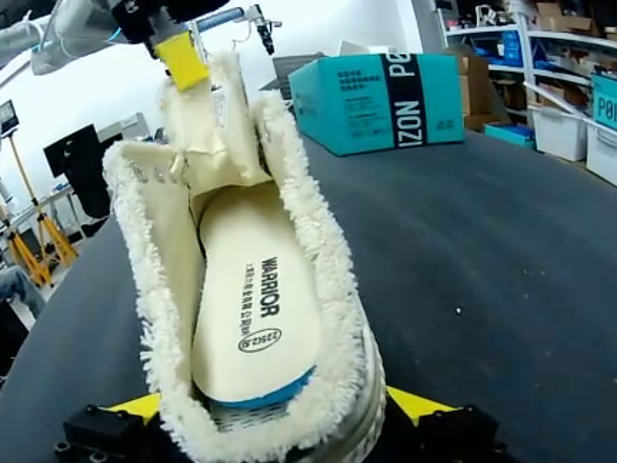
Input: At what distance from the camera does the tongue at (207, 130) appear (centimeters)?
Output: 15.4 centimeters
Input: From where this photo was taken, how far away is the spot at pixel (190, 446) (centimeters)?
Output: 4.8 centimeters
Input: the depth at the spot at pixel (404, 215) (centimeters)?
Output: 23.3 centimeters
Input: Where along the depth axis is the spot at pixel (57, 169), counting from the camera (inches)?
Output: 86.7 inches
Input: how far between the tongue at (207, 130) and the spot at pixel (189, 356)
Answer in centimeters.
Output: 12.3 centimeters
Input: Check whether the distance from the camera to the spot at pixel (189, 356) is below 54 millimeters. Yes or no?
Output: no
